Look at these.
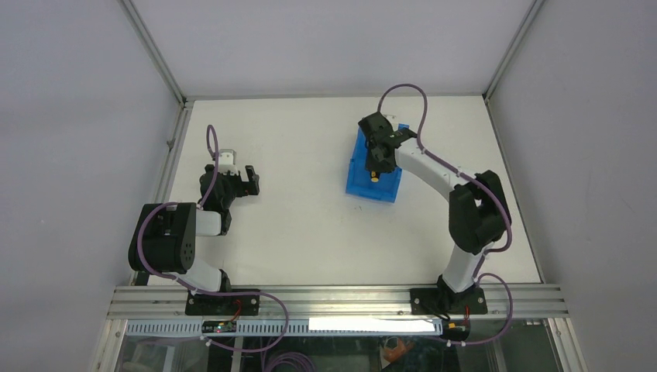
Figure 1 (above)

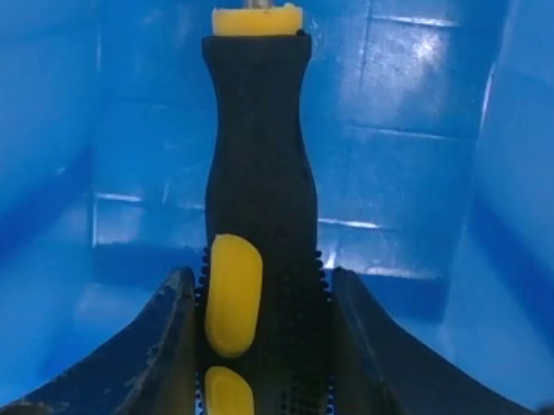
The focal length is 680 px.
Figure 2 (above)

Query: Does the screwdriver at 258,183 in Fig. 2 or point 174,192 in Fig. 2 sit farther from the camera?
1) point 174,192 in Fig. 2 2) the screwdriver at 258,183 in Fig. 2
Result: 1
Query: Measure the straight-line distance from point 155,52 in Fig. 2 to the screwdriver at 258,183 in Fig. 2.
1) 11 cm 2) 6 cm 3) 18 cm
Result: 1
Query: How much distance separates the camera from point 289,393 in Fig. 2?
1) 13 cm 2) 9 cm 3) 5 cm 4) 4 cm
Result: 1
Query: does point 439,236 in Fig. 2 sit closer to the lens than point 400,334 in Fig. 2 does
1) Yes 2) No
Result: 2
